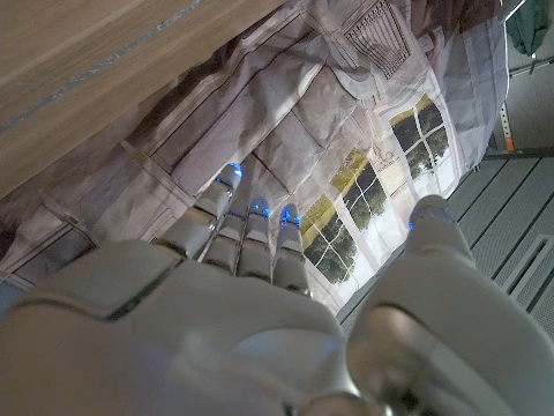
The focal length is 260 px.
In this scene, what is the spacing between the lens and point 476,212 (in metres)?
1.783

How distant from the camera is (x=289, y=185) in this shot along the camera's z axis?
681 mm

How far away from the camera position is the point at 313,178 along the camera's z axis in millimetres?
699

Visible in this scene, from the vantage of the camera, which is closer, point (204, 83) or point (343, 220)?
point (204, 83)

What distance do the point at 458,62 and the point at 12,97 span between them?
46.58 inches

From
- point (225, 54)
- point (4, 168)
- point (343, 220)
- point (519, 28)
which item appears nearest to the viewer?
point (4, 168)

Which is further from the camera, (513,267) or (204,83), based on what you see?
(513,267)

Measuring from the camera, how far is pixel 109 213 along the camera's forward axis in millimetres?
546

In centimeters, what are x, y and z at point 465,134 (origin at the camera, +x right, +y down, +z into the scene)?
(71.7, -25.6, 97.5)

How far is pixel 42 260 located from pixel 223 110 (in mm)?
493

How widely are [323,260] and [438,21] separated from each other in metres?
0.837

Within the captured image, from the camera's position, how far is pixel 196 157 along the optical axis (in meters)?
0.601

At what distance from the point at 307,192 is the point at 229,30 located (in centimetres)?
38.3

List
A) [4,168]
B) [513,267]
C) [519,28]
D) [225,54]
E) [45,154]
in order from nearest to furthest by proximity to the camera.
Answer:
[4,168] < [45,154] < [225,54] < [513,267] < [519,28]

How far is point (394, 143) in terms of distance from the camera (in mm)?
865

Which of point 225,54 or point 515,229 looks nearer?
point 225,54

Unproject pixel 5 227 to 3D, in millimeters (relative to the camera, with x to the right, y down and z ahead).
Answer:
(-538, 35, 520)

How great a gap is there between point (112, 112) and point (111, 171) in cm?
11.0

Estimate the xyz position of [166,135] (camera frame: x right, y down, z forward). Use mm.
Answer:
(-244, -147, 581)

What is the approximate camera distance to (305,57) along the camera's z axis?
27.89 inches

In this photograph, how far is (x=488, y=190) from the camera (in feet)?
6.094

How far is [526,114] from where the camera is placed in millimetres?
1781

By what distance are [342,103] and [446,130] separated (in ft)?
1.382
